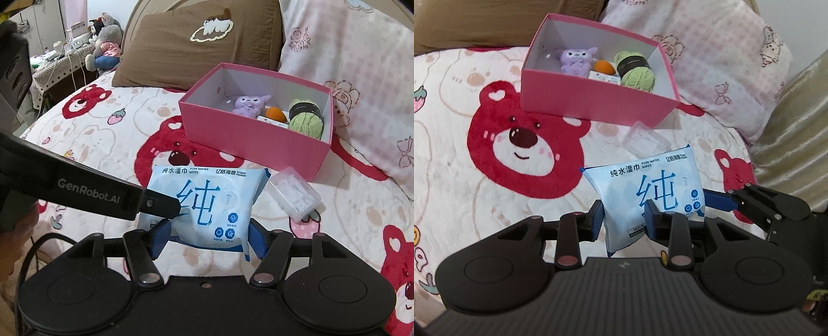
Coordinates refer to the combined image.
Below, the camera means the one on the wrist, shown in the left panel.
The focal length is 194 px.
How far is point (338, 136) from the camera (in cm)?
39.4
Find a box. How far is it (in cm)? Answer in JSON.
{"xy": [254, 145], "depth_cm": 34.1}
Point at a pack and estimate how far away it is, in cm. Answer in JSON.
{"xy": [207, 204], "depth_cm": 14.1}
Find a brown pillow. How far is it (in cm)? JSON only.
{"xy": [202, 43], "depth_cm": 47.2}
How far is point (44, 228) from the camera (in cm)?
30.4
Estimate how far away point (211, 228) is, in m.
0.132
